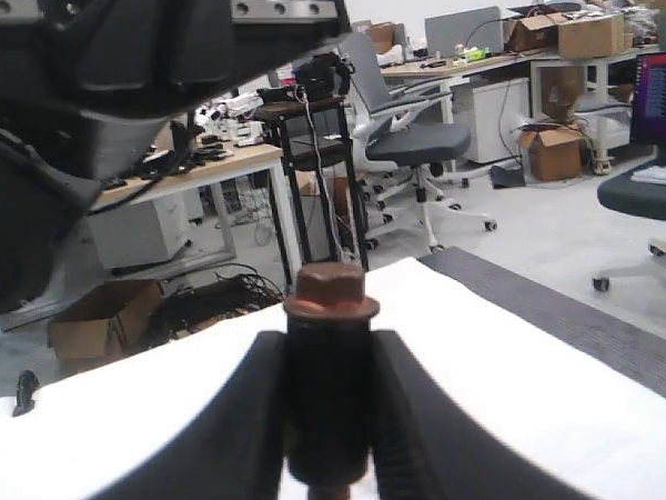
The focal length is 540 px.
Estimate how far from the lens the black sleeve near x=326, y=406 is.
The black sleeve near x=326, y=406 appears at a camera distance of 10.5 cm.
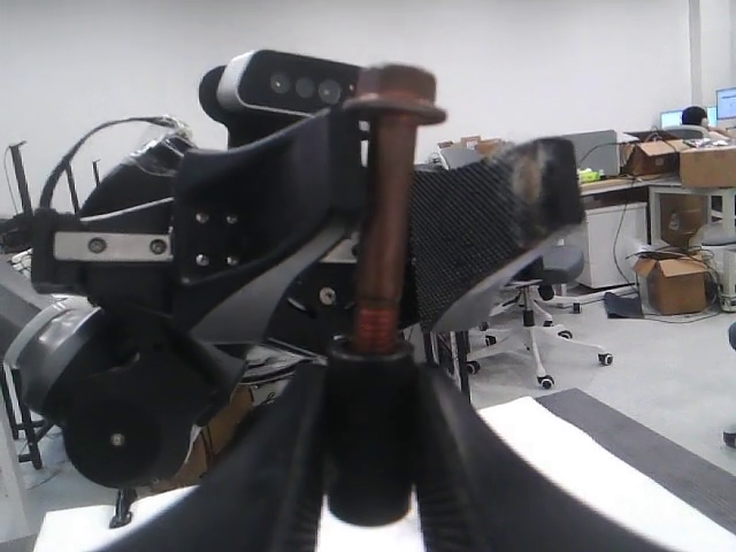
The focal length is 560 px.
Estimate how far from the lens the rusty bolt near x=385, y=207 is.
The rusty bolt near x=385, y=207 appears at a camera distance of 10.3 cm.
